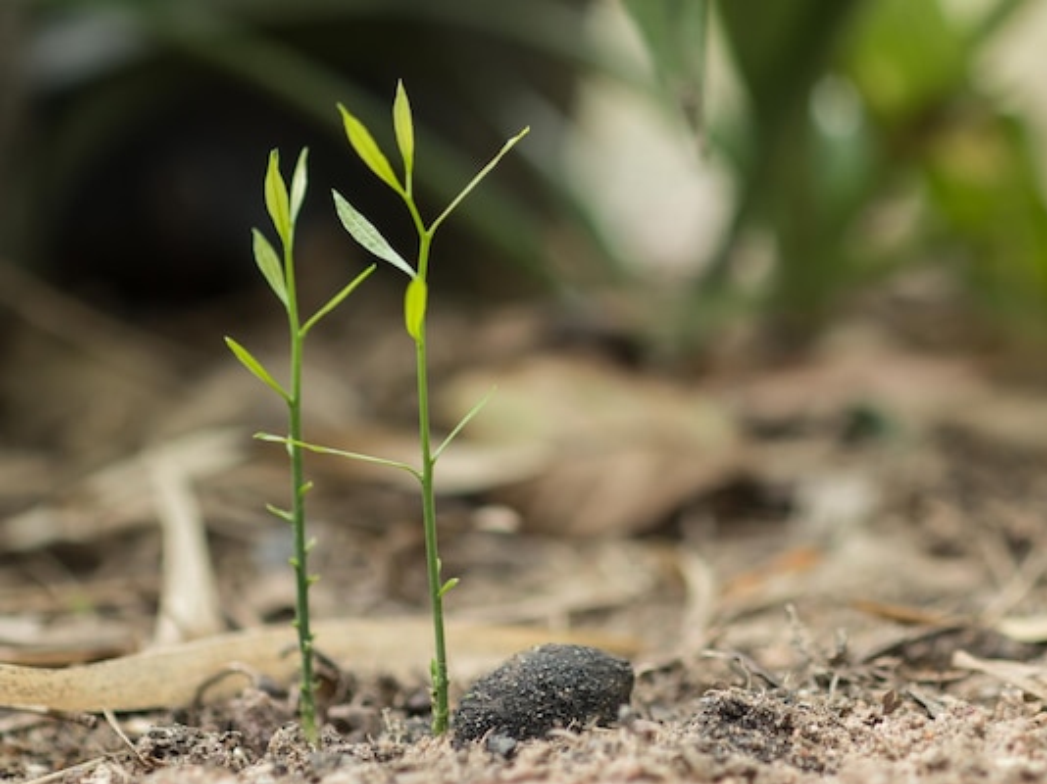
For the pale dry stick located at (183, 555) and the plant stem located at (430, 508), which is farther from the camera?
The pale dry stick
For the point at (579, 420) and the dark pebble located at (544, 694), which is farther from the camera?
The point at (579, 420)
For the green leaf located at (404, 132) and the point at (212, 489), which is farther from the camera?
The point at (212, 489)
